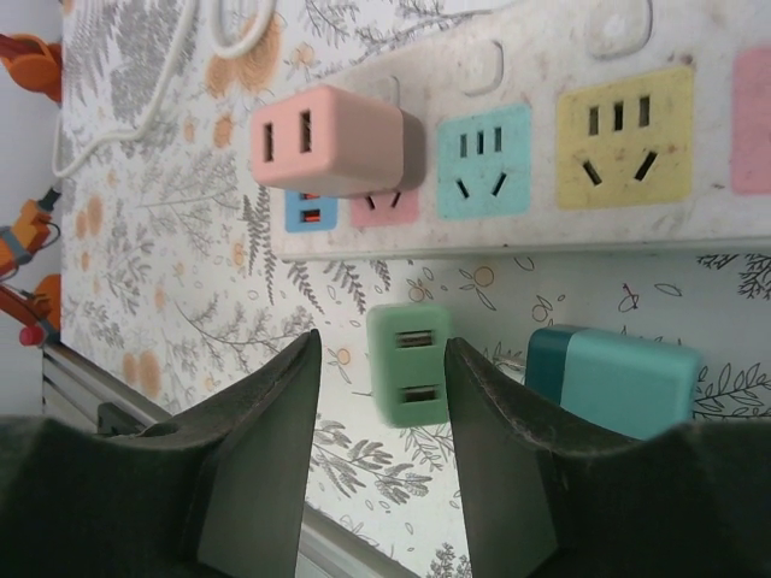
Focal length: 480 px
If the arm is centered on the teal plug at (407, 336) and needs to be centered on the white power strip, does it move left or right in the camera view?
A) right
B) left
A
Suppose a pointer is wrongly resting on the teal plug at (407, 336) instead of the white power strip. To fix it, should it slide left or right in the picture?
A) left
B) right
B
